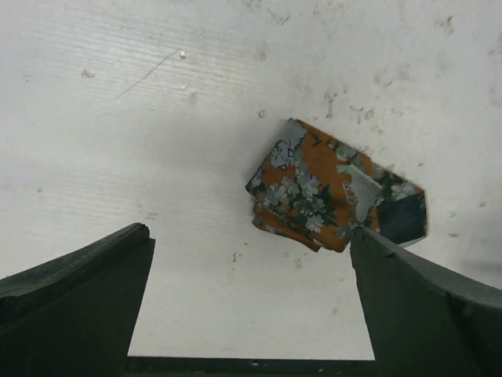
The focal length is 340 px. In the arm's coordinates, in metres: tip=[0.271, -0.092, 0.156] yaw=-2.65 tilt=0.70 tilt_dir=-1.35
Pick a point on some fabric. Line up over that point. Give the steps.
Fabric: pixel (324, 192)
Where the gripper would land: (218, 175)
Error right in the picture ≈ 0.073 m
Error up in the picture ≈ -0.005 m
Picture right, in the arm's axes = (cos(yaw), sin(yaw)) = (cos(-2.65), sin(-2.65)) = (-0.882, -0.472)
Picture up, in the arm's axes = (-sin(yaw), cos(yaw)) = (0.472, -0.882)
Move = error right · picture right + error up · picture up = 0.073 · (-0.882, -0.472) + (-0.005) · (0.472, -0.882) = (-0.067, -0.030) m
New position = tip + move = (0.271, -0.092) + (-0.067, -0.030) = (0.204, -0.122) m
Distance to move = √((-0.067)² + (-0.030)²) = 0.073 m
Lined up to begin with (within 0.02 m)? 0.073 ≥ 0.02, so no
